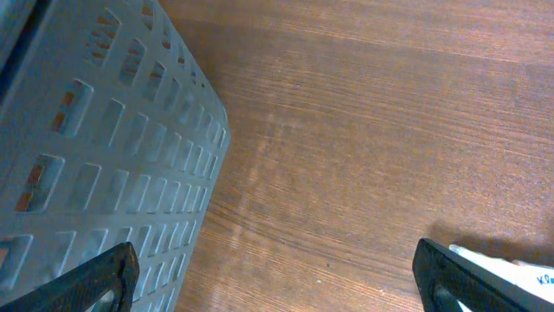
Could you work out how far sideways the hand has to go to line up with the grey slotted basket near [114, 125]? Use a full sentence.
The TCP must translate sideways to align with the grey slotted basket near [114, 125], by 0.09 m left.
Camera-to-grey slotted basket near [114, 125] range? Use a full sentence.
From the look of it, the grey slotted basket near [114, 125] is 0.16 m from the camera.
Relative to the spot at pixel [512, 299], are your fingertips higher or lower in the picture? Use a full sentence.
The fingertips are higher in the picture.
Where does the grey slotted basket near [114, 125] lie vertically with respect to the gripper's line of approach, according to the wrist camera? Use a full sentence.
Aligning the fingers with the grey slotted basket near [114, 125], as seen in the wrist camera, takes a vertical move of 0.02 m up.
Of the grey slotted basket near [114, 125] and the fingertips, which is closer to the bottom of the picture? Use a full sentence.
The fingertips are closer to the bottom edge than the grey slotted basket near [114, 125].
